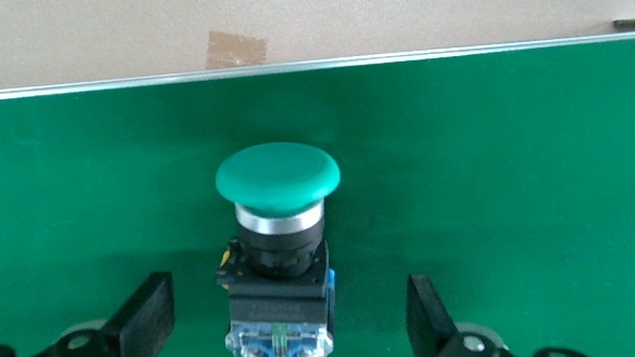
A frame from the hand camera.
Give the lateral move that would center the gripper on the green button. left 0.3cm
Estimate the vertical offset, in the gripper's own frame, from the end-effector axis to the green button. up 5.0cm
